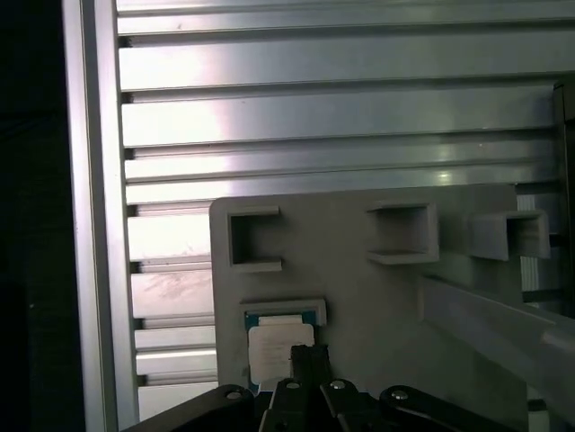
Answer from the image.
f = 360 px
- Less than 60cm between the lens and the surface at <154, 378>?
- yes
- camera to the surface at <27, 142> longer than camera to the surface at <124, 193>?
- yes
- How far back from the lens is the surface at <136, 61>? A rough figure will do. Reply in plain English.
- It's 25cm away.
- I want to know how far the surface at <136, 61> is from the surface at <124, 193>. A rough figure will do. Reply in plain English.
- It comes to 9cm.
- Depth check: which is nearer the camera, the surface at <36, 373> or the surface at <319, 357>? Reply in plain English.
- Going with the surface at <319, 357>.
